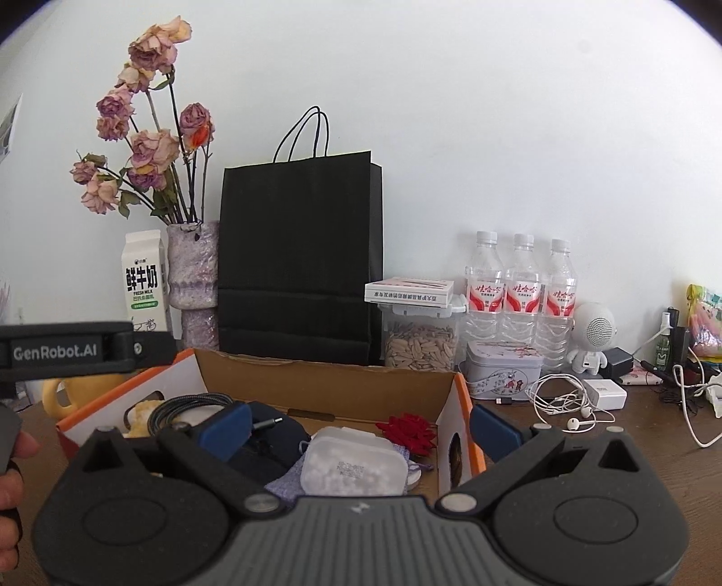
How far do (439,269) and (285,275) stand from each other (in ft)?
0.805

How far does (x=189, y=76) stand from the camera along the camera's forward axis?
0.526 m

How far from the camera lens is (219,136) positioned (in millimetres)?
550

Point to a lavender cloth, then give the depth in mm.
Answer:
(284, 485), 195 mm

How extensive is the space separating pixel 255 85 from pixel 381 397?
616mm

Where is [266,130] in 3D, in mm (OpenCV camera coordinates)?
(-178, -364, 531)

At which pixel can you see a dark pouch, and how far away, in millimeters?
[271,433], 257 millimeters

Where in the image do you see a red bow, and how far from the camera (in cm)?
(411, 428), 29.8 cm

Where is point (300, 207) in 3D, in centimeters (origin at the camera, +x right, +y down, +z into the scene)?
(-8.8, -16.8, 45.2)

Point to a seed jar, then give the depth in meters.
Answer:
(420,347), 0.445 meters

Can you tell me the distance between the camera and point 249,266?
1.598 ft

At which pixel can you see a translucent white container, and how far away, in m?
(352, 467), 0.189 m

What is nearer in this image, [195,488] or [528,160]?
[195,488]

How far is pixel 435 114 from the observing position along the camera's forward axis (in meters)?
0.471

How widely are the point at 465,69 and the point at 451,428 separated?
56.6cm

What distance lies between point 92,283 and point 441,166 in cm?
93.1

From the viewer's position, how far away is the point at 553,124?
0.428 m

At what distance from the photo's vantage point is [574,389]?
418 millimetres

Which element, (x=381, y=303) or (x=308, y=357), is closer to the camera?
(x=381, y=303)

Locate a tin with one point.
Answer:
(501, 370)

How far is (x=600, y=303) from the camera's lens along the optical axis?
453mm

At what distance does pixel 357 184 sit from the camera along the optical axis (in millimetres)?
416

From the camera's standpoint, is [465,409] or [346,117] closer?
[465,409]
